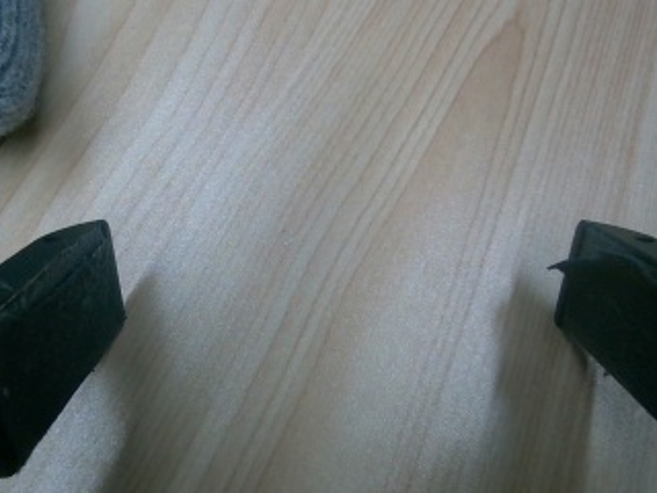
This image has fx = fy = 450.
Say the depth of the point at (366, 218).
104 millimetres

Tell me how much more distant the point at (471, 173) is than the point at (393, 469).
26 millimetres

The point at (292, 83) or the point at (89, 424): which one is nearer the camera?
the point at (89, 424)

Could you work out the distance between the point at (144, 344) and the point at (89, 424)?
18 millimetres

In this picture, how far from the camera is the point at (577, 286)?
79 millimetres

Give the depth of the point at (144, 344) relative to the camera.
91 millimetres

